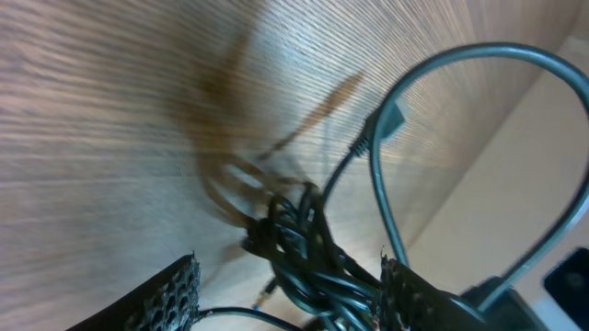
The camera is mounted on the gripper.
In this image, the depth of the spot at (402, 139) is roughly 32.0cm.
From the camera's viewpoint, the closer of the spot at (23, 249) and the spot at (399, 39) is the spot at (23, 249).
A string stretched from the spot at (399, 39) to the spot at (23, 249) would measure 23.0cm.
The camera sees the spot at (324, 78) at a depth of 17.3cm.
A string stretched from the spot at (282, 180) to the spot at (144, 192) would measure 9.3cm.
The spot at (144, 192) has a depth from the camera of 13.2cm.
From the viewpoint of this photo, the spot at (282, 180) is 20.5cm away.
